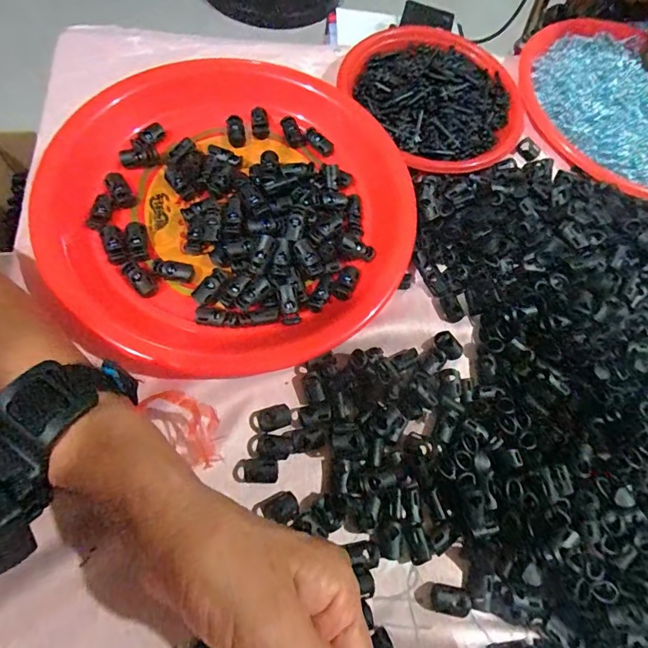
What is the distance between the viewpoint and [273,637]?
0.539ft

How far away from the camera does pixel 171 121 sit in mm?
337

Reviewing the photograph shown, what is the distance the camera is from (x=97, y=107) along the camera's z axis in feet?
1.042

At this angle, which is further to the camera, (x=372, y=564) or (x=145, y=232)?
(x=145, y=232)

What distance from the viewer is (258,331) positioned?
287 millimetres

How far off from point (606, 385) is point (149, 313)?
30.6 cm

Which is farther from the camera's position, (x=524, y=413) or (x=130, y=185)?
(x=130, y=185)

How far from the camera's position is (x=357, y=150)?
338 millimetres

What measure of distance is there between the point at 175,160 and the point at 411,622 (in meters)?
0.340

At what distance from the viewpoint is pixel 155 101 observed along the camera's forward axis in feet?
1.083

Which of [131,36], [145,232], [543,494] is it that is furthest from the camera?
[131,36]

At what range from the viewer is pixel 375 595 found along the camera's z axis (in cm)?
25.1

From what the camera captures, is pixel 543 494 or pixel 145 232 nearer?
pixel 543 494

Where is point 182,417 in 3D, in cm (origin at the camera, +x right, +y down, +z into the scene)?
(-8.6, 5.6, 26.5)

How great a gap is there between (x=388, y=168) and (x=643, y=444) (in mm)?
256

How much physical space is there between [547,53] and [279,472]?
457 mm

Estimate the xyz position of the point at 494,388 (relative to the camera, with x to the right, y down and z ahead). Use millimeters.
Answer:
(116, 44, 289)

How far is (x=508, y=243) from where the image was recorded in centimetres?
30.1

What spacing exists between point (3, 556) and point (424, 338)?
25.1 cm

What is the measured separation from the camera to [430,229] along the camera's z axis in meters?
0.320

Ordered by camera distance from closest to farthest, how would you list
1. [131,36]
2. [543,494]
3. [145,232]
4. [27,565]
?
[27,565] < [543,494] < [145,232] < [131,36]

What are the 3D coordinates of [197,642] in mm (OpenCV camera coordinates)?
(-65, 164, 232)

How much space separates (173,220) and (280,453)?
182 millimetres
